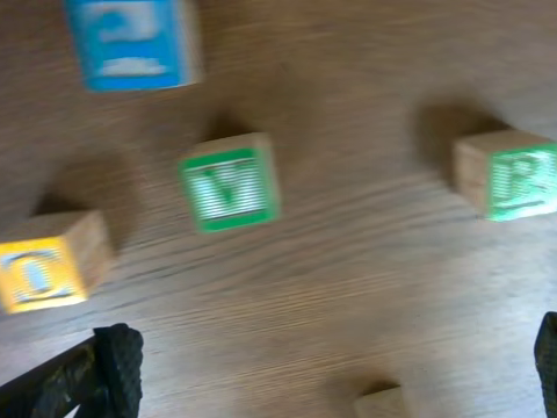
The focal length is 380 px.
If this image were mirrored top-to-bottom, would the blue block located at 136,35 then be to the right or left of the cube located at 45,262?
Right

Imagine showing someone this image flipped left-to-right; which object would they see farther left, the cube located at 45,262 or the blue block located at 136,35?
The blue block

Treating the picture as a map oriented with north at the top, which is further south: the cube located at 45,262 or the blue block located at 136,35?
The cube

